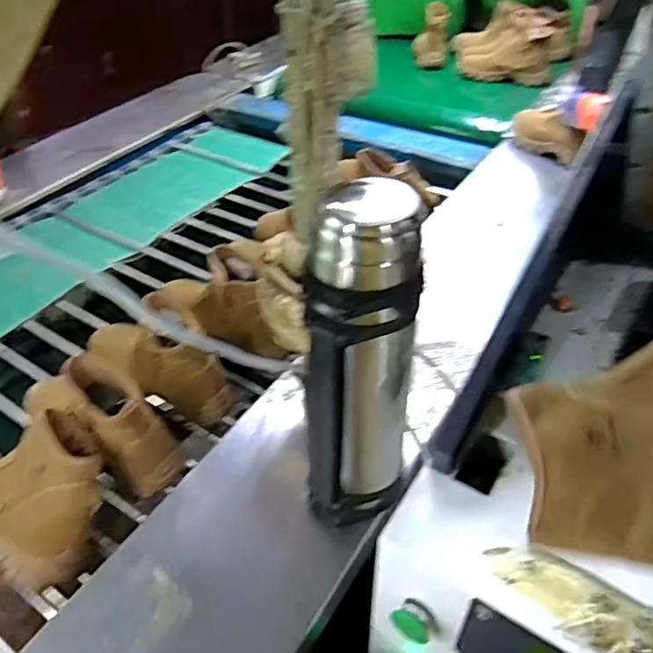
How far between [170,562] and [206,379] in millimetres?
240

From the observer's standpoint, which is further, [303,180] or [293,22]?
[303,180]

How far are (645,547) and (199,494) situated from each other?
0.522 meters

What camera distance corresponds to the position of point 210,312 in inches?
37.11

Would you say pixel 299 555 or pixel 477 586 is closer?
pixel 477 586

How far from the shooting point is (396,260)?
530mm

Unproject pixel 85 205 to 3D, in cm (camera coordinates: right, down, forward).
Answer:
(-57.2, -28.9, 137.8)

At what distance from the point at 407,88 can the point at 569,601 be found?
1673 mm

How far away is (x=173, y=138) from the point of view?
5.338ft

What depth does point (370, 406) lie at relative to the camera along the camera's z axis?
0.648 meters

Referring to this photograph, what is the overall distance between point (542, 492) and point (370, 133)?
1278 mm

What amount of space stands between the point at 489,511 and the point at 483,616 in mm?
92

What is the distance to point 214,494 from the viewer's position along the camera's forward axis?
2.474ft

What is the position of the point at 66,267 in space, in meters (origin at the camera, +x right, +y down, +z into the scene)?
(-0.533, -0.122, 1.191)

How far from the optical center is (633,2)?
0.431m

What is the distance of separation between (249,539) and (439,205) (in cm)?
87.7

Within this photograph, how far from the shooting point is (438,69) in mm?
1925

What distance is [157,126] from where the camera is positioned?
64.53 inches

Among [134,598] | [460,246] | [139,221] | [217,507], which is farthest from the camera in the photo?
[139,221]

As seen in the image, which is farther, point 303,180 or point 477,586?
point 303,180

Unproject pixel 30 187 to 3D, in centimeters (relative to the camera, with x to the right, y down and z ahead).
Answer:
(-70.0, -32.9, 136.3)

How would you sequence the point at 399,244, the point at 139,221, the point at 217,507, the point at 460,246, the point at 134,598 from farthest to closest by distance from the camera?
the point at 139,221
the point at 460,246
the point at 217,507
the point at 134,598
the point at 399,244

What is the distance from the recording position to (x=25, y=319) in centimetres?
107.9
